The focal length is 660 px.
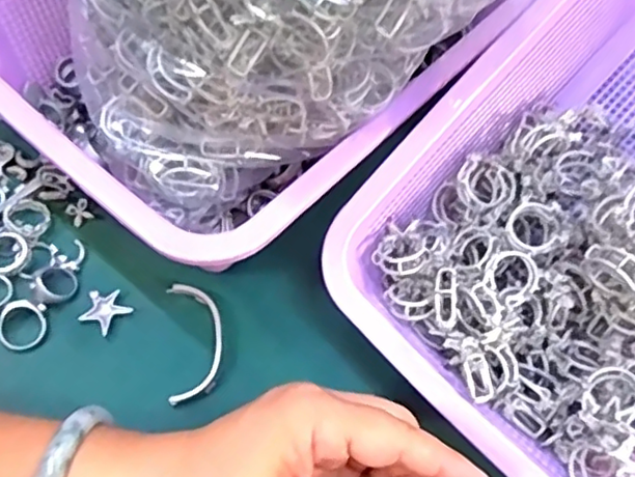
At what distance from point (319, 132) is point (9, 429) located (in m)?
0.187

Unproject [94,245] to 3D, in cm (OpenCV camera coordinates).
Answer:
(-12.4, 0.4, 37.1)

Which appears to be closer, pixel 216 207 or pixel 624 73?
pixel 216 207

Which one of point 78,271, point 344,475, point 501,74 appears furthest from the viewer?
point 78,271

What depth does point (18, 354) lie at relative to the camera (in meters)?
0.334

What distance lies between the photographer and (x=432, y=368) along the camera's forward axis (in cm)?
31.0

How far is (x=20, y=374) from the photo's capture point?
330 mm

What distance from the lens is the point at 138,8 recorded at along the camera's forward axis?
28.4 centimetres

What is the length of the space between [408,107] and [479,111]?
0.119ft

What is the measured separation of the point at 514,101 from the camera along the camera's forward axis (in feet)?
1.155

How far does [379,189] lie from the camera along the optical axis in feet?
1.063

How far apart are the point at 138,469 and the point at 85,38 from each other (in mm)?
203

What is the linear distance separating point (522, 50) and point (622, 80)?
0.286ft

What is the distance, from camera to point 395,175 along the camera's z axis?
324mm

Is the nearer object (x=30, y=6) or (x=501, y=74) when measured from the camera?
(x=501, y=74)

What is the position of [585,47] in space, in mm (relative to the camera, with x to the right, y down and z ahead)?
(147, -105, 365)

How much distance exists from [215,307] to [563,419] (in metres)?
0.182

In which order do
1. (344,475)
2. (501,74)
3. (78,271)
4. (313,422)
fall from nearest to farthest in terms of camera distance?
(313,422)
(344,475)
(501,74)
(78,271)

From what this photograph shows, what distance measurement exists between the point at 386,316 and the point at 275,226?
0.232 feet

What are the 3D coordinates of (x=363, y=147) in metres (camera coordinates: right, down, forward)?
(0.023, -0.044, 0.324)

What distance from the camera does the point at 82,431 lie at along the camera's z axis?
0.259 meters

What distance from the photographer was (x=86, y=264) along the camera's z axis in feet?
1.194

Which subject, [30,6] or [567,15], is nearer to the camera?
[567,15]
